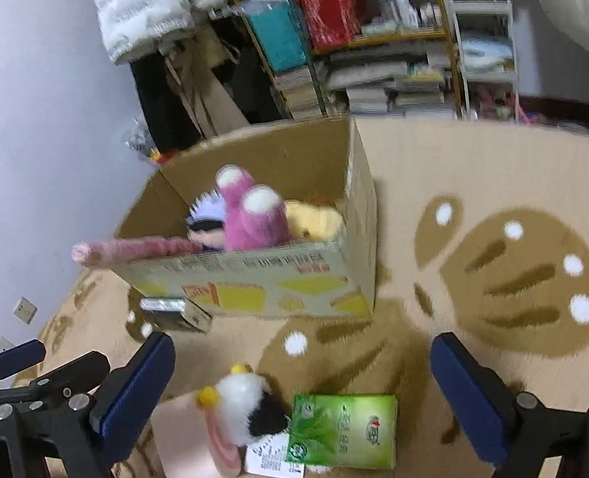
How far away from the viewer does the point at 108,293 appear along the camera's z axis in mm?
415

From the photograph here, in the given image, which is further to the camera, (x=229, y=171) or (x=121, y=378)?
(x=229, y=171)

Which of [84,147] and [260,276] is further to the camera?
[84,147]

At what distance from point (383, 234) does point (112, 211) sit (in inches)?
50.30

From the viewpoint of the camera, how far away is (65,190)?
3.339 ft

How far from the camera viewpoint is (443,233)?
0.280 metres

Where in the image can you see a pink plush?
(251, 219)

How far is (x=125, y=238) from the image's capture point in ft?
0.983

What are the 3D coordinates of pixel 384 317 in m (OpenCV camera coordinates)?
(0.076, 0.066, 0.250)

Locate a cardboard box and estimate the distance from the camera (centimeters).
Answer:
[254, 285], 24.1 centimeters

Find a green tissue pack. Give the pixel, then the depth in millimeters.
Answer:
(342,431), 176 millimeters

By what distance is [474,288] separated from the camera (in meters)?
0.231

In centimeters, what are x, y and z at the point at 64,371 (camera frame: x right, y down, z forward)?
(-11.9, 6.7, 11.8)

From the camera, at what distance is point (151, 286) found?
289 millimetres

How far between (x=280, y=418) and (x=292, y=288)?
10.2 cm

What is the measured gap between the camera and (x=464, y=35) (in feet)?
2.482

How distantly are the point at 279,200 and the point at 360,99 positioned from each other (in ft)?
3.363

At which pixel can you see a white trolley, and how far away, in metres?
(481, 43), 0.706 metres

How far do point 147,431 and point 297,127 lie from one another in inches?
13.35

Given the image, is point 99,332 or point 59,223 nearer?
point 99,332

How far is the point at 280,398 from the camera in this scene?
237 mm
